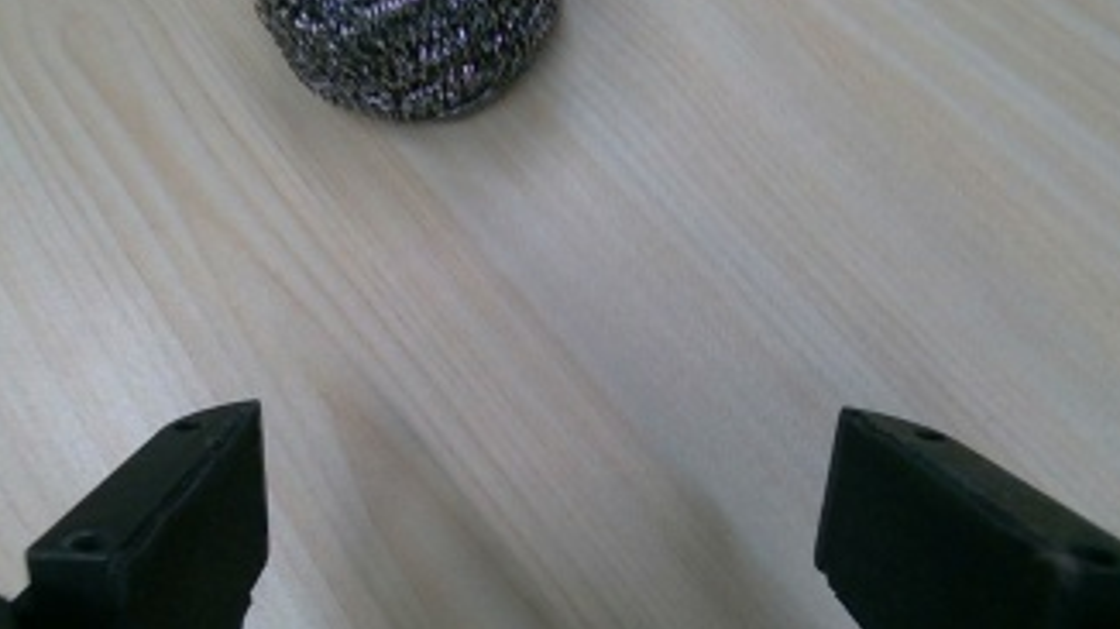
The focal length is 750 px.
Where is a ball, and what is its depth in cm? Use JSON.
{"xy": [410, 29], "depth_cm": 11.9}
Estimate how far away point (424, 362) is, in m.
0.135
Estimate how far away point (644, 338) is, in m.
0.134
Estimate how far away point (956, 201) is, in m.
0.136
